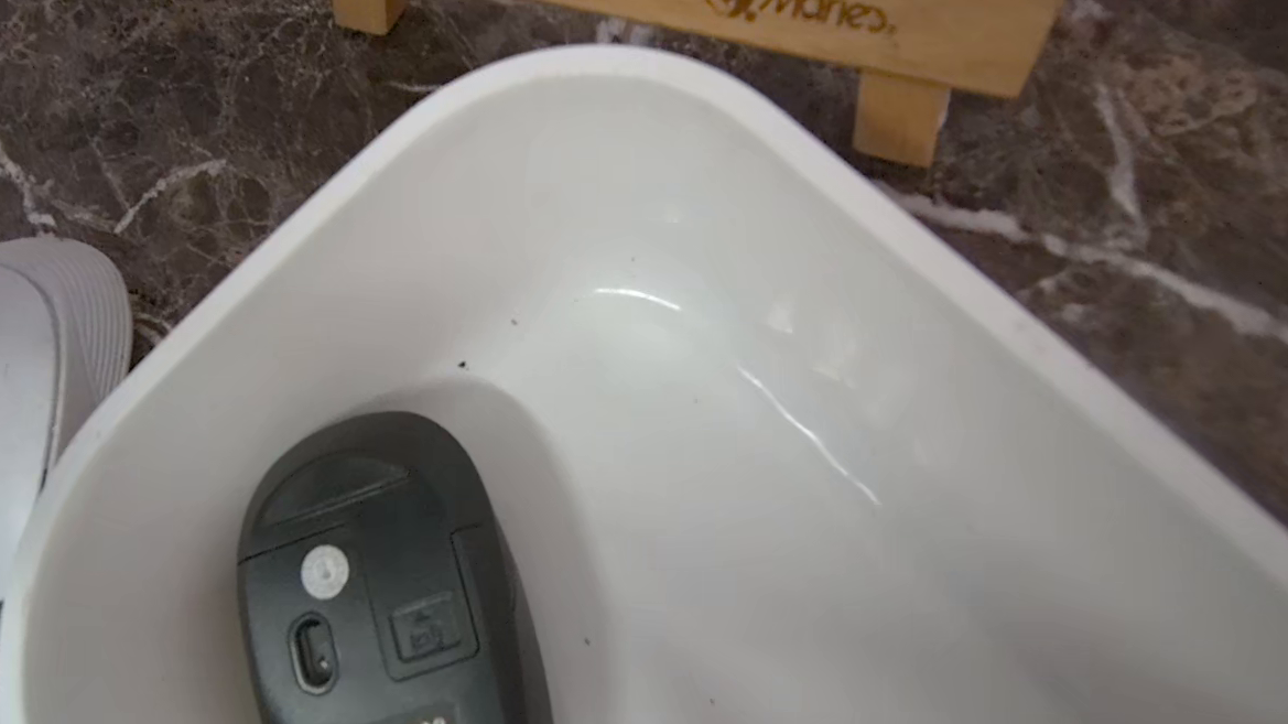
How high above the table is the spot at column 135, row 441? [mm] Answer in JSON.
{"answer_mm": 64}
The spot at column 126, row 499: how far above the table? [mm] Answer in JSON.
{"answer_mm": 59}
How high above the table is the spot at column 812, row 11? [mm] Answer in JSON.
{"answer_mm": 52}
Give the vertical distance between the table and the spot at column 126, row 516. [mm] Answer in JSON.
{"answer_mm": 57}
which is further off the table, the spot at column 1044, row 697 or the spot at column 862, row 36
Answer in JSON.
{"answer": "spot at column 862, row 36"}
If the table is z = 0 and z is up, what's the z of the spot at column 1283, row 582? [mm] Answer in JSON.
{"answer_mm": 62}
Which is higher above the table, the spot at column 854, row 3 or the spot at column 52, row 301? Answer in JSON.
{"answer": "spot at column 854, row 3"}
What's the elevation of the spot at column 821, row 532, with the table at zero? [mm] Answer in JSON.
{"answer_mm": 0}
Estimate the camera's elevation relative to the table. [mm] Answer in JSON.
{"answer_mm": 179}
